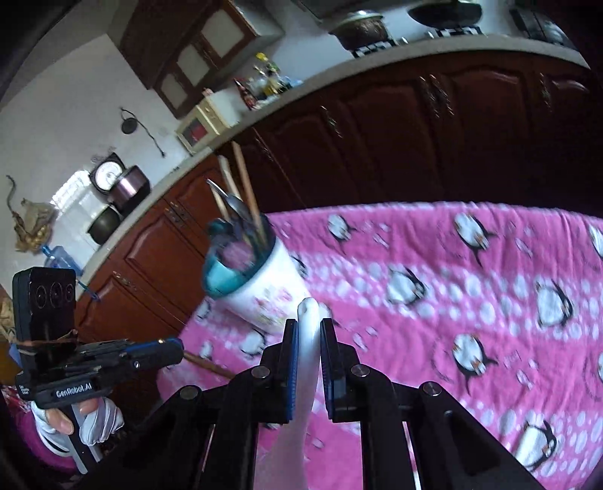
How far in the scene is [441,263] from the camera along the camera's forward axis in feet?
0.788

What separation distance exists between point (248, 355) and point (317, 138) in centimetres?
89.1

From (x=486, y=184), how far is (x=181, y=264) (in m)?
1.474

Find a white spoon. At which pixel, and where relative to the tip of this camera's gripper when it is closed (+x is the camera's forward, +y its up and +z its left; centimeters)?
(307, 358), offset (-1.7, -1.0, -0.1)

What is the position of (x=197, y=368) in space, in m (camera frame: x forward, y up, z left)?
(0.352, -0.177, 0.187)

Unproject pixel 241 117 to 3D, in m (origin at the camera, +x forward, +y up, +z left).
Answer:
(1.300, 1.019, 0.420)

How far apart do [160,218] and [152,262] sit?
233mm

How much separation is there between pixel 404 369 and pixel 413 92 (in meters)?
0.800

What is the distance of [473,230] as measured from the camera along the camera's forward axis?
8.30 inches

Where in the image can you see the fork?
(211,366)

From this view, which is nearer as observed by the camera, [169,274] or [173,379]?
[173,379]

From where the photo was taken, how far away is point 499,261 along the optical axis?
190 millimetres

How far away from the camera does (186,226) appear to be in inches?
44.88

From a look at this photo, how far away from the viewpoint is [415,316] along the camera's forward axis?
0.777 ft

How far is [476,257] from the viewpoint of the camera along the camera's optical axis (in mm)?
210

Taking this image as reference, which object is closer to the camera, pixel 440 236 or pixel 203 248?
pixel 440 236

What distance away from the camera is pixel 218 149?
3.843 feet

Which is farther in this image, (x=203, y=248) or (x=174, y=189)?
(x=203, y=248)

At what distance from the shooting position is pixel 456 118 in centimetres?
52.6
